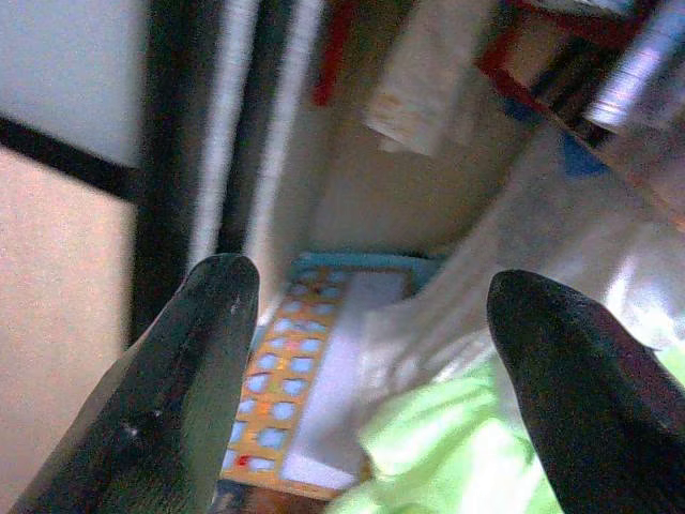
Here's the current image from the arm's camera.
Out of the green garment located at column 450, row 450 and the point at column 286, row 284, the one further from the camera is the point at column 286, row 284.
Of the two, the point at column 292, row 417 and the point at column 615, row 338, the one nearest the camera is the point at column 615, row 338.
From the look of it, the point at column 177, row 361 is 6.2 cm from the camera.
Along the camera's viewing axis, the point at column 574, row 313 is 7.3 cm out.
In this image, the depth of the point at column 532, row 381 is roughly 8.2 cm.
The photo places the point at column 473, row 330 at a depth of 46.1 cm.
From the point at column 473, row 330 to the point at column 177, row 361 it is 43.4 cm.
